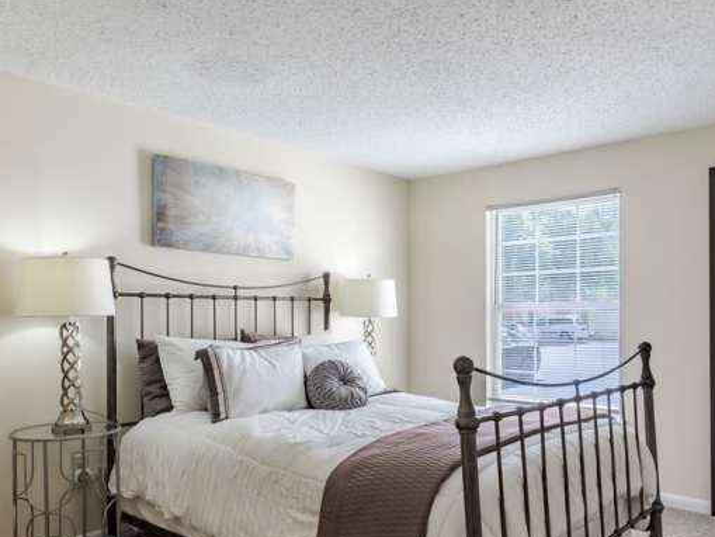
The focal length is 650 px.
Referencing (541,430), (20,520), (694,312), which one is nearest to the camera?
(541,430)

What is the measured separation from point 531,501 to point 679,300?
2250mm

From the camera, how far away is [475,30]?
8.65 ft

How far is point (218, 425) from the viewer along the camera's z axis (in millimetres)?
2884

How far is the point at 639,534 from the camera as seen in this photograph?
3.29 metres

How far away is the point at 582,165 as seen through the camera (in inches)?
173

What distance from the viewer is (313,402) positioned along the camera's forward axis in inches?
133

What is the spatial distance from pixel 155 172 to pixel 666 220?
119 inches

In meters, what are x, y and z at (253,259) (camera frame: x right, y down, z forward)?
(-0.65, -0.05, 4.10)

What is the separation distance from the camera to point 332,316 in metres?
4.56

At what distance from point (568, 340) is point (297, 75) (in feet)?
8.75

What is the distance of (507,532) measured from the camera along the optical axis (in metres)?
1.99

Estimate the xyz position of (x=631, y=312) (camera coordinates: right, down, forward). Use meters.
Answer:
(1.73, 0.29, 4.11)

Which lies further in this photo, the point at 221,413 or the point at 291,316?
the point at 291,316

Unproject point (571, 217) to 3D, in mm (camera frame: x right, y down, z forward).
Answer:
(1477, -347, 4540)

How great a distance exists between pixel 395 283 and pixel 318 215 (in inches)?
29.5

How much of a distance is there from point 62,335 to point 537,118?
277 centimetres

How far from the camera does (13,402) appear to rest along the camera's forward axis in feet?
9.90

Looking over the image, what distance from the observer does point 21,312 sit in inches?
112

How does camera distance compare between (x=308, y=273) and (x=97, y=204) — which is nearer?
(x=97, y=204)

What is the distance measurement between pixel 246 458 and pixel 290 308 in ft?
5.90

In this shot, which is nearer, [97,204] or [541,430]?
[541,430]

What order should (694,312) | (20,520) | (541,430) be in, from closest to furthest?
(541,430), (20,520), (694,312)
